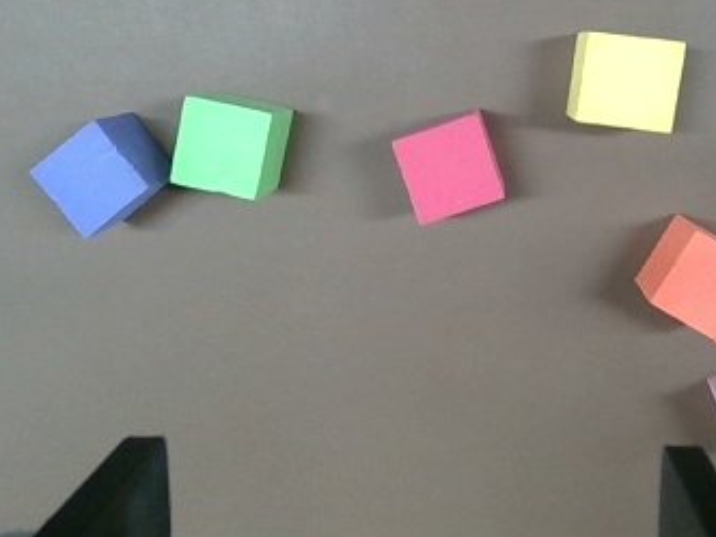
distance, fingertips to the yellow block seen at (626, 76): 416 millimetres
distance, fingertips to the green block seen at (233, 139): 425 millimetres
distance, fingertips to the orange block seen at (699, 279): 434 millimetres
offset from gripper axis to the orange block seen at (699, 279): 166 millimetres right, then 46 millimetres down
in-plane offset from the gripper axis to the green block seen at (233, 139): 146 millimetres left, then 49 millimetres up
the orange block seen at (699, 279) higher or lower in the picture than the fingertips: higher
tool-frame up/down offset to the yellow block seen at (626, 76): 90 millimetres up
